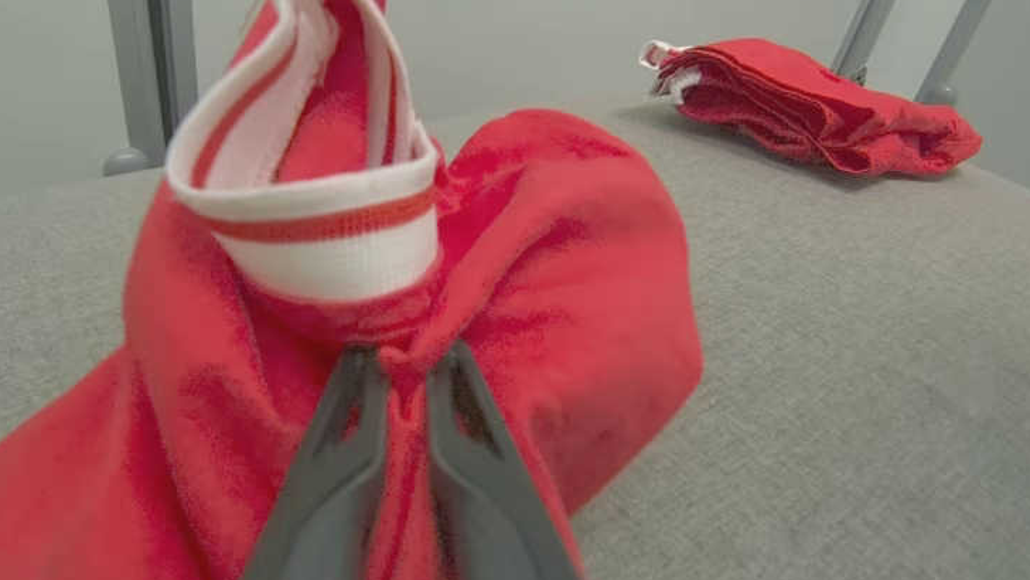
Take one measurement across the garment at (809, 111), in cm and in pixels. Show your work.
True size ~ 19.5 cm
Edge pixels: (645, 51), (956, 165)
Size in pixels = sqrt((956 - 645)**2 + (165 - 51)**2) = 331 px
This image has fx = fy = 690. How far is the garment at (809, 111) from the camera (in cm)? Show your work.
Depth = focal length * true size / size in pixels = 690 * 19.5 / 331 = 40.6 cm
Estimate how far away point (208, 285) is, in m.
0.098
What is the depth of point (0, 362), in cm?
20.3
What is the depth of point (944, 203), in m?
0.380
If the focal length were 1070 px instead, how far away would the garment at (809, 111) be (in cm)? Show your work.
Depth = focal length * true size / size in pixels = 1070 * 19.5 / 331 = 63.0 cm
